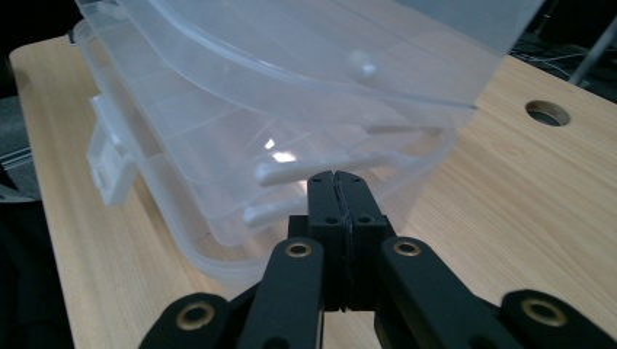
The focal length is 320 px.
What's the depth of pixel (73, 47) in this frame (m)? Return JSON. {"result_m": 0.478}
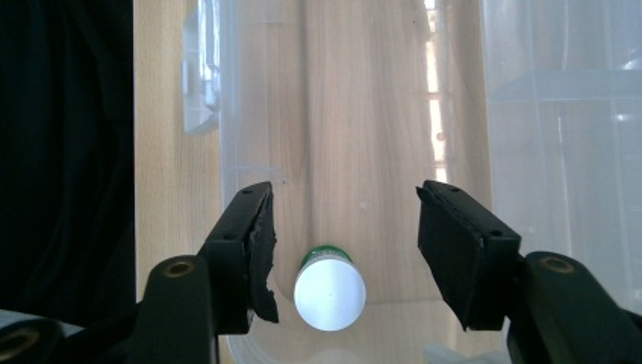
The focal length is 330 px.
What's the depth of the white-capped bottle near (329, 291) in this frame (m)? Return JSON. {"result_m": 0.183}
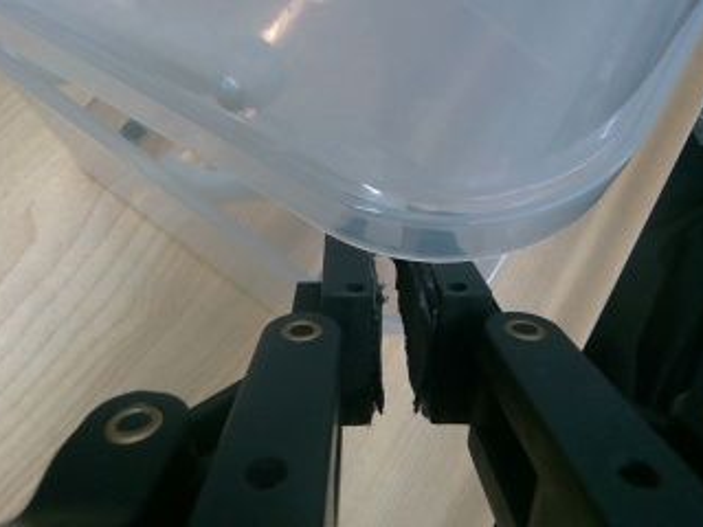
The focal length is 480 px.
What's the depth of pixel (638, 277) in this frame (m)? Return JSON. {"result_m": 0.301}
